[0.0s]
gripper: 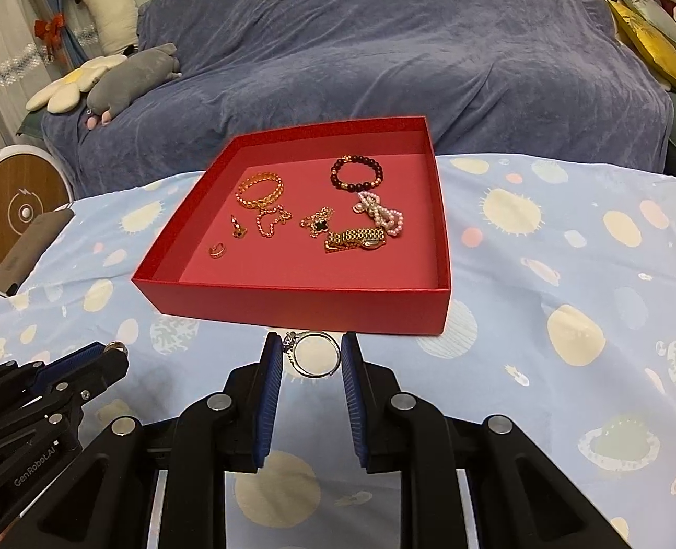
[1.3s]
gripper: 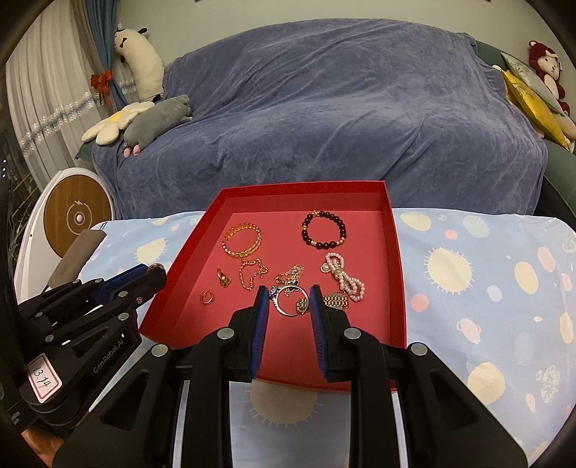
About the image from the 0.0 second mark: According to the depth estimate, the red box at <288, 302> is 8.0 inches from the camera.
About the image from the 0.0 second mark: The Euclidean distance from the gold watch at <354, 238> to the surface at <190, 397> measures 7.1 inches.
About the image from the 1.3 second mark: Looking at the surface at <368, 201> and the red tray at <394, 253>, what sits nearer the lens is the red tray at <394, 253>.
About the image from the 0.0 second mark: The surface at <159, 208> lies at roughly 14.8 inches from the camera.
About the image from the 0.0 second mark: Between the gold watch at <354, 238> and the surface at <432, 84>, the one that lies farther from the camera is the surface at <432, 84>.
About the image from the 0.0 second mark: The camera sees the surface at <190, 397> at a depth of 8.0 inches.
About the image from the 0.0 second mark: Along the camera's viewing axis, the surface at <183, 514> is 1.6 inches out.
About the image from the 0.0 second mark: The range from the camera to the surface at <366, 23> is 32.5 inches.
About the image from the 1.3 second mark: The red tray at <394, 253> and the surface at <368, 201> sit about 4.4 inches from each other.
